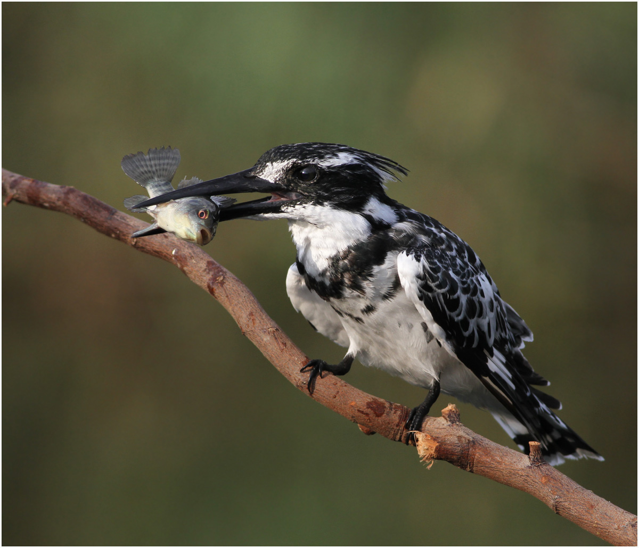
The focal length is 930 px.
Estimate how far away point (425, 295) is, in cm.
35.9
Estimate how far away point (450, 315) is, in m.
0.37
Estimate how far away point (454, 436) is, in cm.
32.9
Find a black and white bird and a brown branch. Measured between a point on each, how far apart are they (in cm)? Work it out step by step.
Black and white bird: at (395, 289), depth ≈ 36.4 cm
Brown branch: at (333, 388), depth ≈ 36.0 cm
Offset across the image ≈ 4.5 cm
Depth offset = 36.4 - 36.0 = 0.4 cm
Straight-line distance = √(offset across the image² + depth offset²) = √(4.5² + 0.4²) = 4.5 cm
